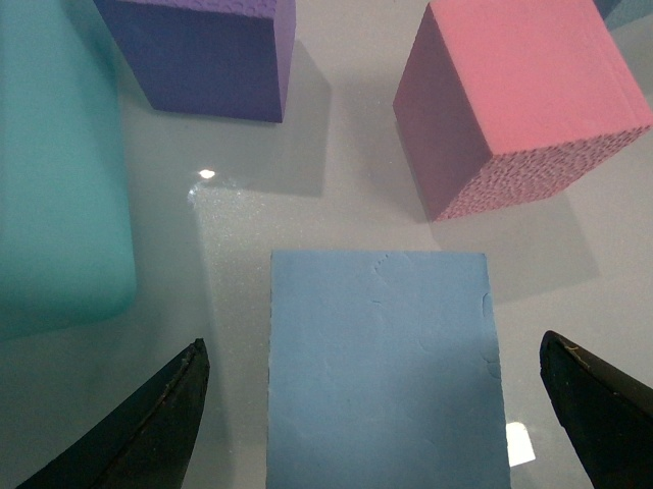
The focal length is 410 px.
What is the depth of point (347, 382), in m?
0.098
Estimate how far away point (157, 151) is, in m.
0.182
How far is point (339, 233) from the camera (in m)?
0.177
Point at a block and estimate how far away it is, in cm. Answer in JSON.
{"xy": [386, 399], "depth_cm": 9.8}
